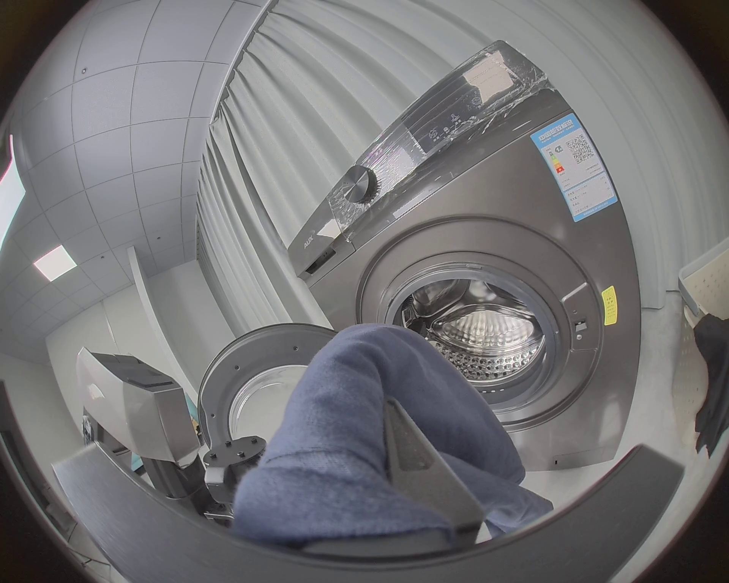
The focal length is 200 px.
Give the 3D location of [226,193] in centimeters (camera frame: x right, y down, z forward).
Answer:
(-114.4, -80.2, 130.9)

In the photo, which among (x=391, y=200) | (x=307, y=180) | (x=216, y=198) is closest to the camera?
(x=391, y=200)

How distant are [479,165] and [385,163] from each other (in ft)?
0.421

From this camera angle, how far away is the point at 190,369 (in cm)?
259.2

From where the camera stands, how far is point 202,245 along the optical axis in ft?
8.491

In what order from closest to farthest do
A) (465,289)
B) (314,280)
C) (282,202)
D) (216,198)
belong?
(314,280), (465,289), (282,202), (216,198)

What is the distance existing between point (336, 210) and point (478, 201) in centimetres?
23.5

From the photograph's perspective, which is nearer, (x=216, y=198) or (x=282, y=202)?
(x=282, y=202)

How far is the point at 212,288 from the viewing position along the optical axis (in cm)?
316.1

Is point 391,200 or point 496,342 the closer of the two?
point 391,200

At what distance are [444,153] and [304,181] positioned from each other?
0.992 m

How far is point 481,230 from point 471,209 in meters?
0.030

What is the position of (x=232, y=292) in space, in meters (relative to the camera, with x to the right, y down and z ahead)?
(-1.531, 0.012, 2.007)

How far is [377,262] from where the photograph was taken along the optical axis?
13.76 inches

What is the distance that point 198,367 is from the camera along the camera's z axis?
2704 millimetres

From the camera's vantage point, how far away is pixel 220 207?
4.750 feet

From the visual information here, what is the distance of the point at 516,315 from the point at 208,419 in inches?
32.32

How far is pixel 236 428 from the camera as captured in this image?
0.307 m

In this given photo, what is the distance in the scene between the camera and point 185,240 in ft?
8.829

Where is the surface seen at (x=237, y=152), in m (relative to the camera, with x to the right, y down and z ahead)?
(-1.051, -1.144, 1.238)

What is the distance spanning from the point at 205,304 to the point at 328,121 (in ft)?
12.839

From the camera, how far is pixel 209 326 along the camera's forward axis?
3084mm
